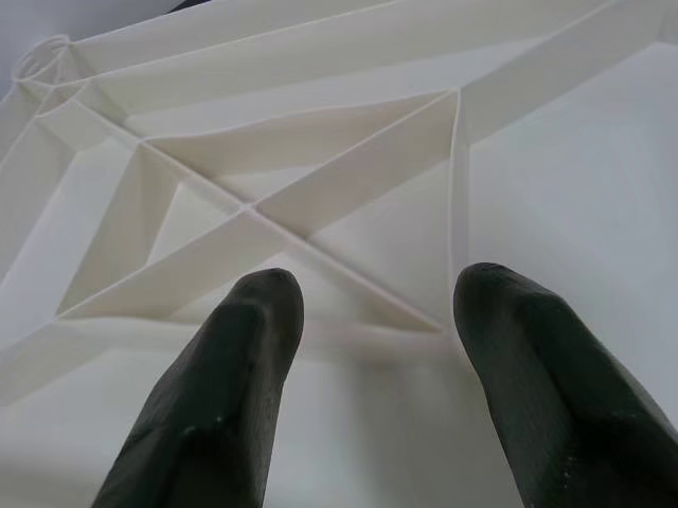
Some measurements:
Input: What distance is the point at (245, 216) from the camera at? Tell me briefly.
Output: The point at (245, 216) sits about 5.9 inches away.
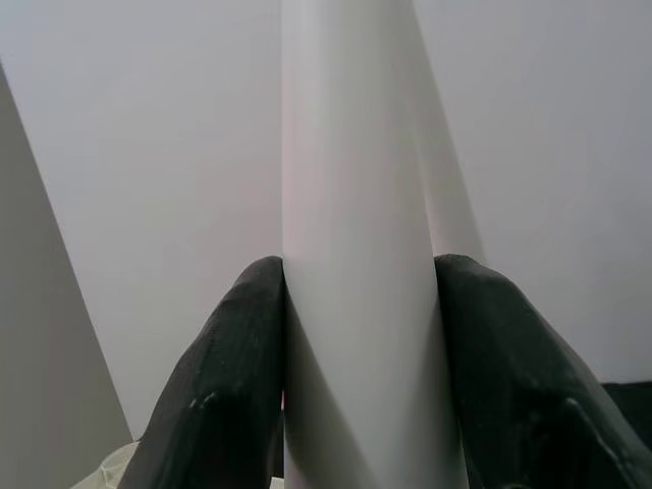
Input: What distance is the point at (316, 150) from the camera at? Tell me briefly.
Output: The point at (316, 150) sits about 3.3 inches away.
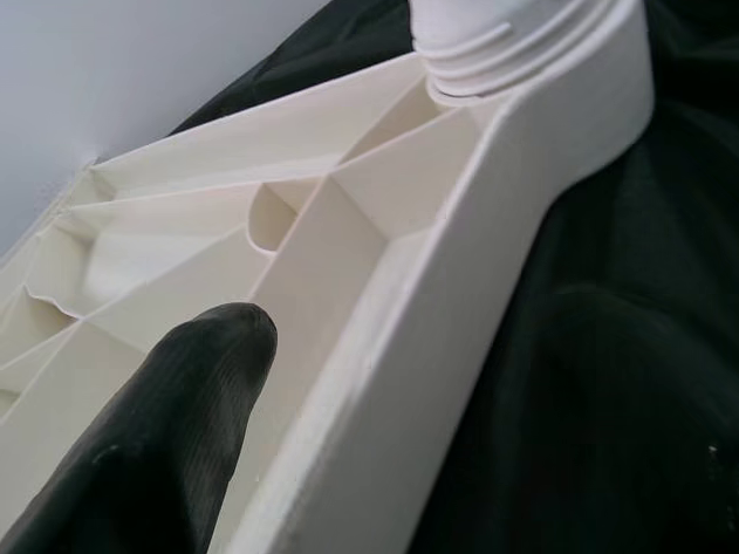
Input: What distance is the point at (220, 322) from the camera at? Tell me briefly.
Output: The point at (220, 322) sits about 3.4 inches away.
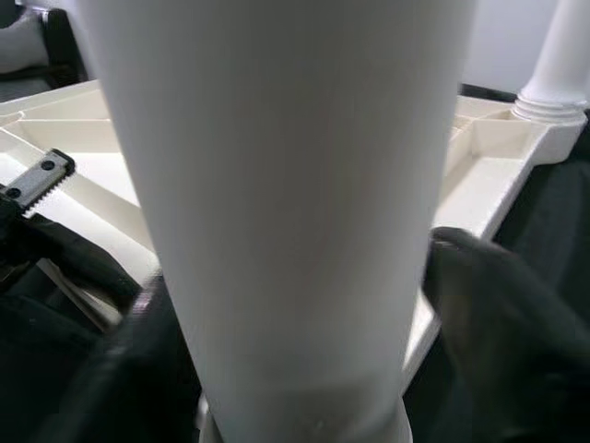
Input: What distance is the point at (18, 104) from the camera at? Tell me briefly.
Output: The point at (18, 104) sits about 15.7 inches away.
